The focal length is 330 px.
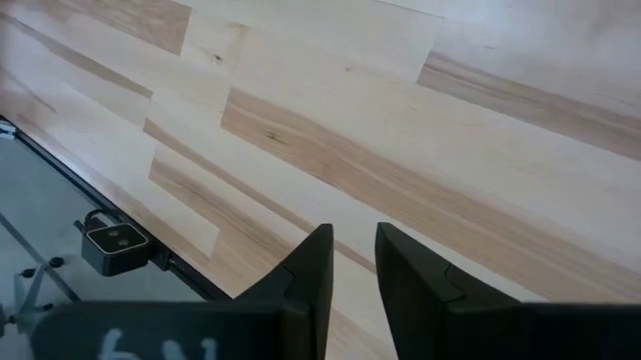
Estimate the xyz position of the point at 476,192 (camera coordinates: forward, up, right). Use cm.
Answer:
(20.8, -0.6, 9.7)

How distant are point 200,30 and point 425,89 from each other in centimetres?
21.8

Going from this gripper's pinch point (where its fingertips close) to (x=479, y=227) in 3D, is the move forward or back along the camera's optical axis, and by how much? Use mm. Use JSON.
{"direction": "forward", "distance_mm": 99}

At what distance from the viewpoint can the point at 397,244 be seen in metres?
0.088

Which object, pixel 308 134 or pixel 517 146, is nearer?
pixel 517 146

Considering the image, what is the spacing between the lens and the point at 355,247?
0.249 m

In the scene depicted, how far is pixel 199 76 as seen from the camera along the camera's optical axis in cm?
30.9

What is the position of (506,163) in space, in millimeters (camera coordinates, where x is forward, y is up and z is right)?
(199, 12, 112)

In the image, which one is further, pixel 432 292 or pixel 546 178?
pixel 546 178

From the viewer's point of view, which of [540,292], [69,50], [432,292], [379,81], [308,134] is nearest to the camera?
[432,292]

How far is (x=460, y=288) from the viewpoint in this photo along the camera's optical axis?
0.063 metres

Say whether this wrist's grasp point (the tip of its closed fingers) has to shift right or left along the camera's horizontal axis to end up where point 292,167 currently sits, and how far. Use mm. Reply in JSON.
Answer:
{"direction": "left", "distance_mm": 36}

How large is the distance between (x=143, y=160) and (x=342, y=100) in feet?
0.795

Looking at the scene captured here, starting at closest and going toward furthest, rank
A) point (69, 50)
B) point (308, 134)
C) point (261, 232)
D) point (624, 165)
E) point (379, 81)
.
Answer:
point (624, 165), point (379, 81), point (308, 134), point (261, 232), point (69, 50)

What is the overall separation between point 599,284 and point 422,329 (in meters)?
0.175

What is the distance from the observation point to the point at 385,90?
23.0cm

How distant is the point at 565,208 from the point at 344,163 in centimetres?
14.2

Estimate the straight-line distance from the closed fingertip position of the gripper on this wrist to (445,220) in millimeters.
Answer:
129

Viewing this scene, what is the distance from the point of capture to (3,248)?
2.094 metres

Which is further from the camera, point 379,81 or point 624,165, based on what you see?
point 379,81

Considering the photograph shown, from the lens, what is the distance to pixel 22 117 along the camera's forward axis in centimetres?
47.9

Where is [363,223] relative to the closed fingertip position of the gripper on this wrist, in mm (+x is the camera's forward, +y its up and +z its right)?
(135, -12, 19)

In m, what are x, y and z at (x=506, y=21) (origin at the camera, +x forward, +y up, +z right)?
(0.194, 0.097, 0.109)

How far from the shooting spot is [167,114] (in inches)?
13.13

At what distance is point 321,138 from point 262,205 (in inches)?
3.18

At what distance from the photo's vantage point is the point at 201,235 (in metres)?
0.324

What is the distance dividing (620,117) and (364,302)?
0.641ft
